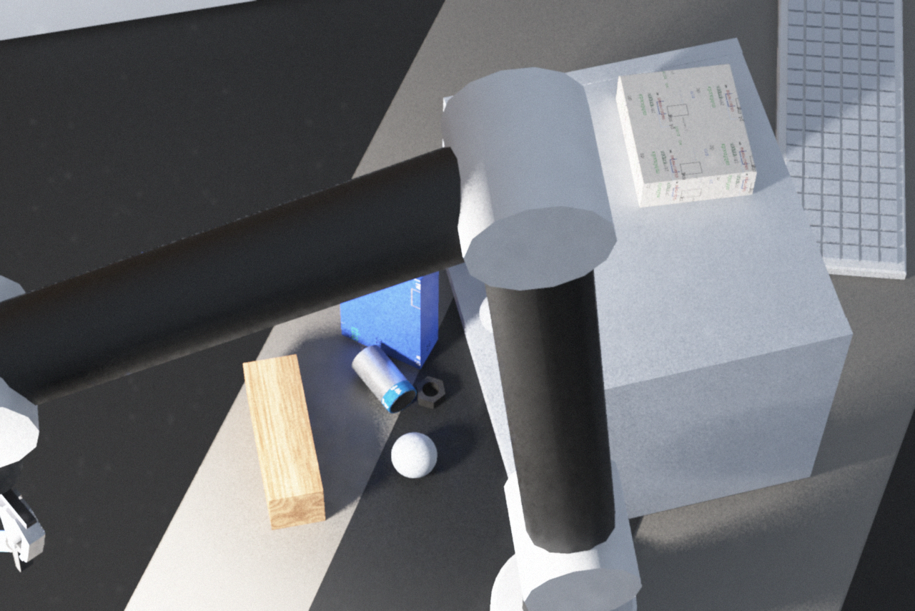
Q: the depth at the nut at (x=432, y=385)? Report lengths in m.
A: Around 2.39 meters.
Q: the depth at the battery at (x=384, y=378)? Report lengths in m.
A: Around 2.36 meters.
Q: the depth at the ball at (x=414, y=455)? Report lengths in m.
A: Around 2.31 meters.
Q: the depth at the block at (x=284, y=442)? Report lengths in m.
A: Around 2.29 meters.
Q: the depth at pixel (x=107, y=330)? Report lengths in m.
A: Around 1.68 meters.
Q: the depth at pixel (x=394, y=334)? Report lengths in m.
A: Around 2.37 meters.
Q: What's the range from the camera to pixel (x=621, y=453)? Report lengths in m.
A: Its depth is about 2.20 meters.
